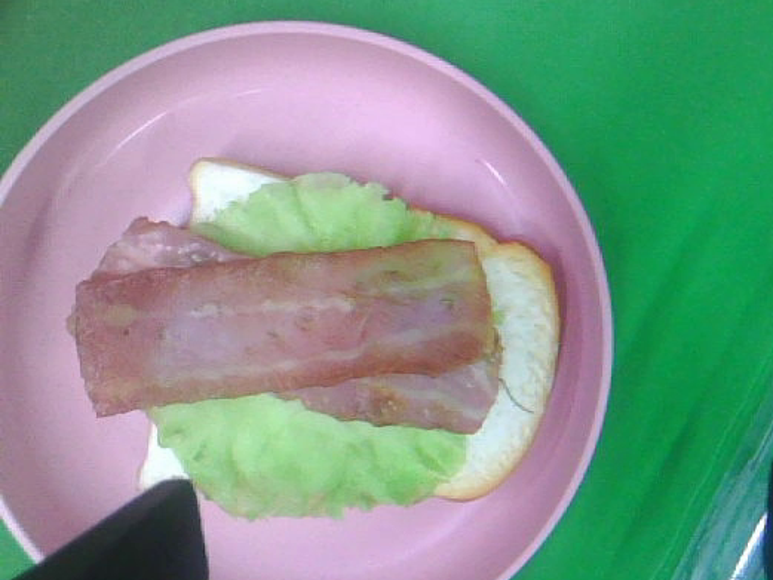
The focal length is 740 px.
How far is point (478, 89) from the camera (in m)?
0.241
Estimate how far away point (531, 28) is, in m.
0.275
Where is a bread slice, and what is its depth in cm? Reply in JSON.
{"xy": [515, 272], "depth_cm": 25.9}
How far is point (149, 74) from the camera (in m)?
0.228
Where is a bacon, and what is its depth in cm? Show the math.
Location: (278, 322)
Edge pixels: (77, 346), (487, 296)
Size in pixels = √((487 − 77)² + (346 − 296)²) = 413 px
Physical size ≈ 12.6 cm
Depth = focal length × physical size / size in pixels = 740 × 12.6 / 413 = 22.6 cm
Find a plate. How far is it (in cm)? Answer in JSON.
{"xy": [288, 97], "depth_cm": 25.0}
